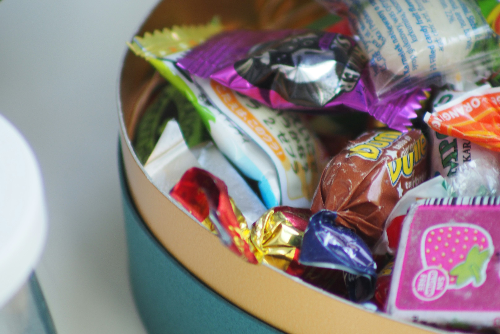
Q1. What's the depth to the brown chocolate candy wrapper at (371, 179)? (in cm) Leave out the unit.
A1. 21.0

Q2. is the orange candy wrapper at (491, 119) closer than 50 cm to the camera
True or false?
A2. True

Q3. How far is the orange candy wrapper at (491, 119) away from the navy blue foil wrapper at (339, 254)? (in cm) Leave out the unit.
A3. 5.5

